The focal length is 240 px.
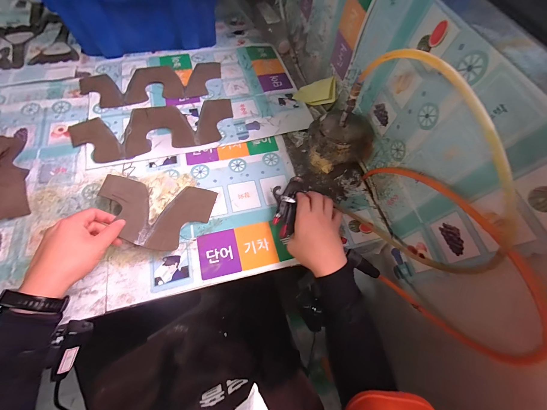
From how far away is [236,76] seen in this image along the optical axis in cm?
67.5

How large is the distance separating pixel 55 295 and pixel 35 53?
2.509ft

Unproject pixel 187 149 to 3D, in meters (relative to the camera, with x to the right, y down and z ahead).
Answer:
(-0.196, -0.126, 0.548)

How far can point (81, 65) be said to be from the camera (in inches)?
25.85

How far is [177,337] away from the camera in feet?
2.004

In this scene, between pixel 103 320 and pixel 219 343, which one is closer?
pixel 219 343

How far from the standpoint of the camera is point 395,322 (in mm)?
569

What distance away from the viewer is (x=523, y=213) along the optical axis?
0.903ft

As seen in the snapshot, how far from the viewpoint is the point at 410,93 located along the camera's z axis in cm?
39.8

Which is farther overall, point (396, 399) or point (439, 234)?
point (439, 234)

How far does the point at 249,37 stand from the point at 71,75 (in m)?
0.525

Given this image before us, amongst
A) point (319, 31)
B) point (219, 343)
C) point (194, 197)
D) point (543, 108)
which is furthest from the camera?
point (319, 31)

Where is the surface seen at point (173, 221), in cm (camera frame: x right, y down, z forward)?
(-18.4, 3.1, 44.5)

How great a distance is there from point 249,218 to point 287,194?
0.092 metres

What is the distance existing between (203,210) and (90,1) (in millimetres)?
580

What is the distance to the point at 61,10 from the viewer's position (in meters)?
0.580

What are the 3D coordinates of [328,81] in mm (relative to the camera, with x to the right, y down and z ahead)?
(138, -313, 609)

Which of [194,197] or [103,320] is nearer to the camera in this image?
[194,197]

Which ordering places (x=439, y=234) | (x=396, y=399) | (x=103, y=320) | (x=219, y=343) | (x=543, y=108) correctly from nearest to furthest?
(x=543, y=108) < (x=396, y=399) < (x=439, y=234) < (x=219, y=343) < (x=103, y=320)

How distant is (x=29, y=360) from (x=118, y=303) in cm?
11.9

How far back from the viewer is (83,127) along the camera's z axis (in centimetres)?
55.4

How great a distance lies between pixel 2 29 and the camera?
72.3cm

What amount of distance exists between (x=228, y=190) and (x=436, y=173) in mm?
373
